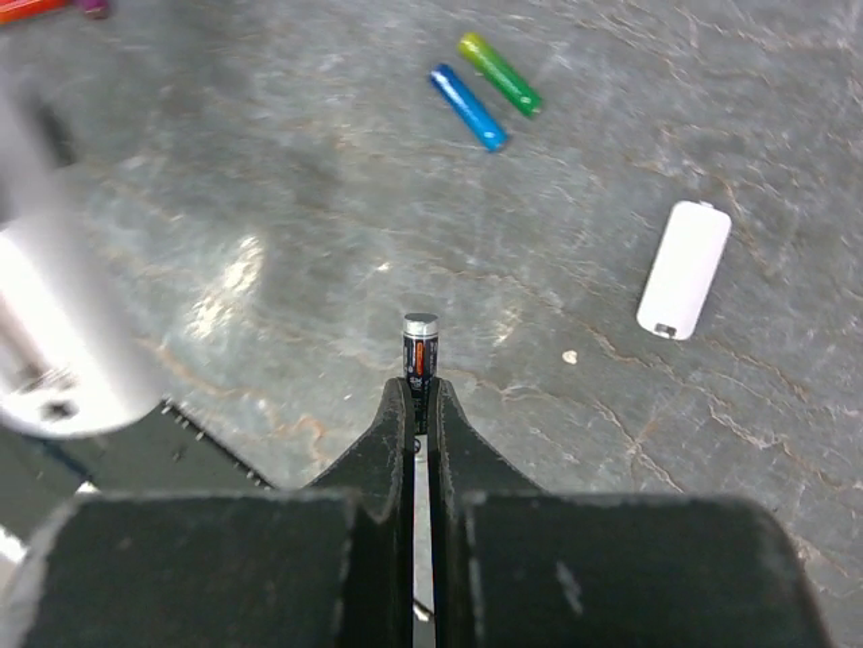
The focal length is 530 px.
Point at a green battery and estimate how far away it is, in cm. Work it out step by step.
Location: (475, 47)
Edge pixels: (463, 37), (538, 111)
Span in pixels = sqrt((538 - 463)^2 + (111 - 37)^2) = 105 px
True span ≈ 4.4 cm
Depth = focal length * true span / span in pixels = 530 * 4.4 / 105 = 22.2 cm
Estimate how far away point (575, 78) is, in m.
0.231
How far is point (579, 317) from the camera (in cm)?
24.9
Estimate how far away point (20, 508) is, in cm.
27.6
